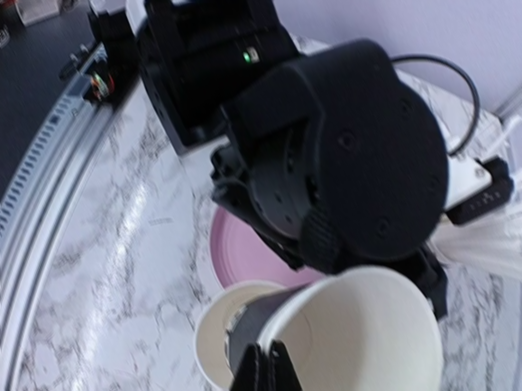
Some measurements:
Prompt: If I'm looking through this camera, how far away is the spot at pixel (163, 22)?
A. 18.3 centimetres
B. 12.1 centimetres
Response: B.

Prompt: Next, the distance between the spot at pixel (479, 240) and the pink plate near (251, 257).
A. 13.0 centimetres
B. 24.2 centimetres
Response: B.

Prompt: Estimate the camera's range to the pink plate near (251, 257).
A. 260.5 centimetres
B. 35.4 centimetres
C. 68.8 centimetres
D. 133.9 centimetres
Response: B.

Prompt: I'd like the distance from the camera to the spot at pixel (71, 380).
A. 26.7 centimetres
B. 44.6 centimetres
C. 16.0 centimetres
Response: A.

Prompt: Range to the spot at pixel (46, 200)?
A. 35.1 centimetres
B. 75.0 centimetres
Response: A.

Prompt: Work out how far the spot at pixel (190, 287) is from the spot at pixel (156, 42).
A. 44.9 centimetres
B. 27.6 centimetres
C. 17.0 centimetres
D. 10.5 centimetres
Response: B.

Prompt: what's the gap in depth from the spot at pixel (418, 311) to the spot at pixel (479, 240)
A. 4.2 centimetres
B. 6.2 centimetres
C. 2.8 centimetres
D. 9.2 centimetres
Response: D.

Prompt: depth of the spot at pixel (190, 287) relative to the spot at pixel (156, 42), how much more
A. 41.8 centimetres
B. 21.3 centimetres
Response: B.

